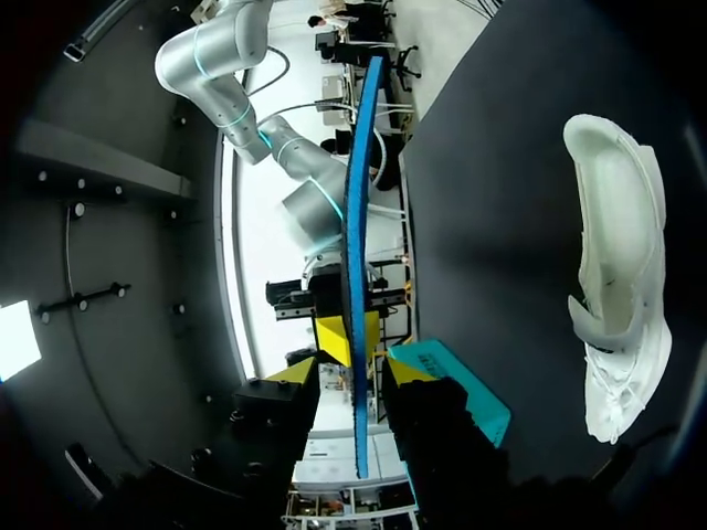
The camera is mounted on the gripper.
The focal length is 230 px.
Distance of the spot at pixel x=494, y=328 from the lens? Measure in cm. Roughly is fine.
37 centimetres
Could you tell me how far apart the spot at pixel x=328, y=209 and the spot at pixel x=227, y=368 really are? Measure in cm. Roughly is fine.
344 centimetres
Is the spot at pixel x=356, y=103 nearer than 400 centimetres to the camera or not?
Yep
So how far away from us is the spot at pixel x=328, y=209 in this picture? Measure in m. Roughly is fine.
0.35 metres
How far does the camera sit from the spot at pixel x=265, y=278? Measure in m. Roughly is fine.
3.13 metres
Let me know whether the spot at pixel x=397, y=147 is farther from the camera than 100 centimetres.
Yep
